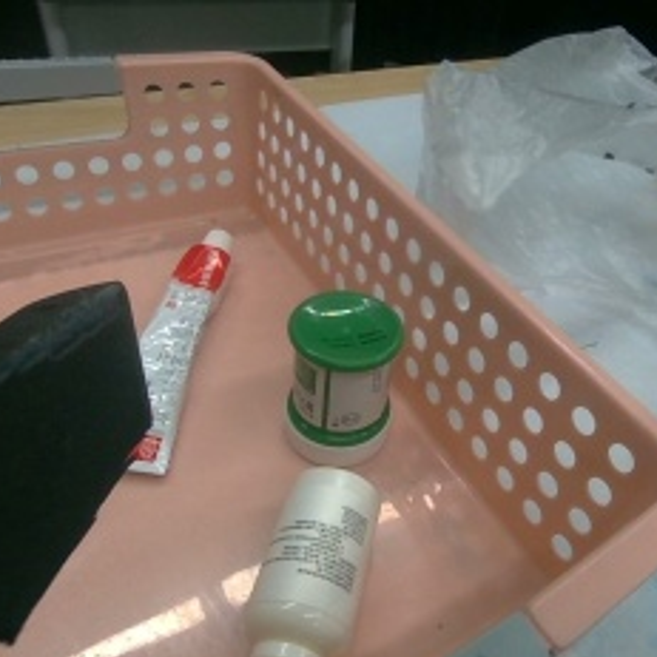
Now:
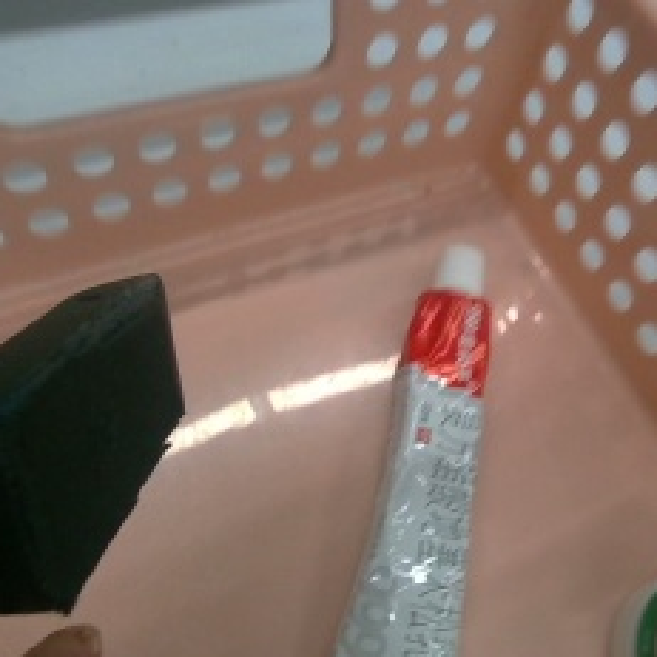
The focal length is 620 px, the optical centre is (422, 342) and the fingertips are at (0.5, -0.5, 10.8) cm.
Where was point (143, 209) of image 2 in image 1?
[20, 216]
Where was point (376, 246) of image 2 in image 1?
[175, 244]
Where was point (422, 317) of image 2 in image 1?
[184, 256]
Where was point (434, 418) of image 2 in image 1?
[179, 297]
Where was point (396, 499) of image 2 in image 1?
[149, 332]
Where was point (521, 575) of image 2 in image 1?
[235, 389]
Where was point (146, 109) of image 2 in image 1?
[20, 151]
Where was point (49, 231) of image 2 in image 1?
out of view
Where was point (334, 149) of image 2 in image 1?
[142, 188]
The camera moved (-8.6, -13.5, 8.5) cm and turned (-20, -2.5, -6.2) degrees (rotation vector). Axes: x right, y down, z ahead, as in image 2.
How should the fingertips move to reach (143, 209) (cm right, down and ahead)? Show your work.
Same point in image 1: (20, 216)
Lens distortion: small
With the camera's turn undone = (20, 216) rotated by (20, 2.5, 6.2) degrees = (28, -80)
Disparity in y = -80 − 209 = -289 px
Pixels from centre = -80 − 342 = -422 px
Depth = (focal length × move down − pixels from centre × move ahead) / disparity = (620 × (-13.5) − (-422) × 8.5) / (-289) = (-8370 − (-3587)) / (-289) = -4783 / (-289) = 16.6 cm
Right of the camera = (x − centre x) × depth / focal length = (143 − 422) × 16.6 / 620 = -7.5 cm
Down from the camera = (y − centre y) × depth / focal length = (209 − 342) × 16.6 / 620 = -3.6 cm
From the fingertips = (right, down, depth) − fingertips = (-7.5, -3.6, 16.6) − (0.5, -0.5, 10.8) = (-8.0, -3.1, 5.8) cm
Is that point where the fingertips would close? no
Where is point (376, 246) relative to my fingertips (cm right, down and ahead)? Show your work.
Same point in image 1: (175, 244)
Lens distortion: small
With the camera's turn undone = (175, 244) rotated by (20, 2.5, 6.2) degrees = (201, -27)
Disparity in y = -27 − 246 = -273 px
Pixels from centre = -27 − 342 = -369 px
Depth = (focal length × move down − pixels from centre × move ahead) / disparity = (620 × (-13.5) − (-369) × 8.5) / (-273) = (-8370 − (-3136.5)) / (-273) = -5233.5 / (-273) = 19.2 cm
Right of the camera = (x − centre x) × depth / focal length = (376 − 422) × 19.2 / 620 = -1.4 cm
Down from the camera = (y − centre y) × depth / focal length = (246 − 342) × 19.2 / 620 = -3.0 cm
From the fingertips = (right, down, depth) − fingertips = (-1.4, -3.0, 19.2) − (0.5, -0.5, 10.8) = (-1.9, -2.5, 8.4) cm
Is that point where the fingertips would close? no
